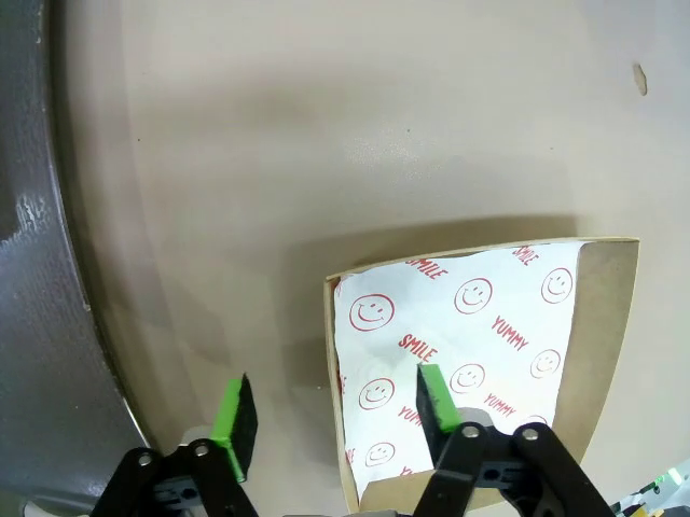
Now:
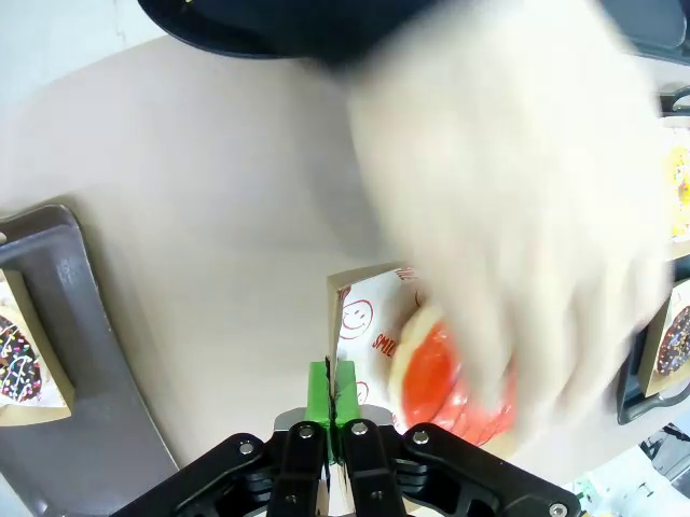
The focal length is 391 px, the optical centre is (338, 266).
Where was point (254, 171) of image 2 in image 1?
out of view
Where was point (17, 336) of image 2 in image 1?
out of view
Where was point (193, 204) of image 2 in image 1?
out of view
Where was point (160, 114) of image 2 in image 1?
out of view
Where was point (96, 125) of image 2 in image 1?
out of view
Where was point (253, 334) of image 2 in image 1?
[359, 92]
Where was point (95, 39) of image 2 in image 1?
out of view
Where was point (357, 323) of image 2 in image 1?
moved
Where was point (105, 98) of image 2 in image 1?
out of view
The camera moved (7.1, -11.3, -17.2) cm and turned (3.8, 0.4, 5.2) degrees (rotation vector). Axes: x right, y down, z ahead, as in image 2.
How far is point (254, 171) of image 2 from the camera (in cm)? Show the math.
Same point in image 1: out of view, so can't triangulate
Depth ≈ 28.3 cm
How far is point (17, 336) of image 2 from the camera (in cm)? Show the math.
Same point in image 1: out of view, so can't triangulate
Depth ≈ 25.5 cm
